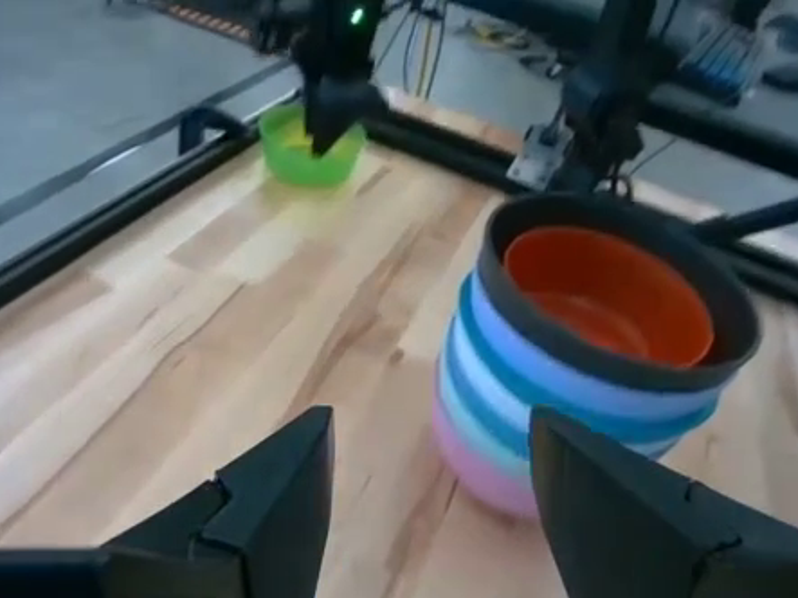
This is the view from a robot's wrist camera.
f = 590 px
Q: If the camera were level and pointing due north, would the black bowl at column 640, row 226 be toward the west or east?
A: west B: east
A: B
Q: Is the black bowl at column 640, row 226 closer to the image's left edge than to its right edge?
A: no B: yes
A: A
